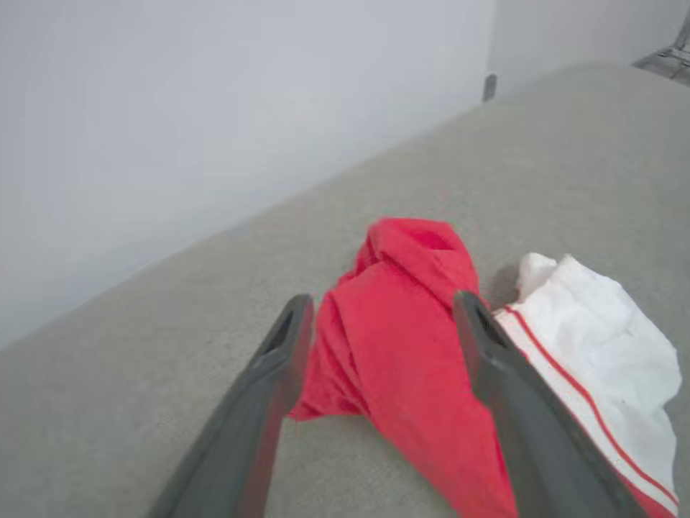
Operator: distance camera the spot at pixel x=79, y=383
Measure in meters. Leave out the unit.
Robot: 0.306
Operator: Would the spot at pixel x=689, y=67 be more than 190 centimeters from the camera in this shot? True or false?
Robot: false
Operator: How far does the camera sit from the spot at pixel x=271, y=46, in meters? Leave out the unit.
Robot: 0.378
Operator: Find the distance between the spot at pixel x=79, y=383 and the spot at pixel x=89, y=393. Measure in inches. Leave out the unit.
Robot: 0.6
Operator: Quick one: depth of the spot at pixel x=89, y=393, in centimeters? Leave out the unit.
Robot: 29.9
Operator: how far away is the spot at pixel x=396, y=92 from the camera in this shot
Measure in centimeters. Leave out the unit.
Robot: 47.4
